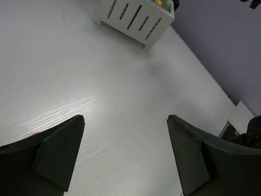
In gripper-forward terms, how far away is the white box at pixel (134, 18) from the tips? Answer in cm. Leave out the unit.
36.1
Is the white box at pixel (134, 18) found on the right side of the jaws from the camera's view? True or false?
true
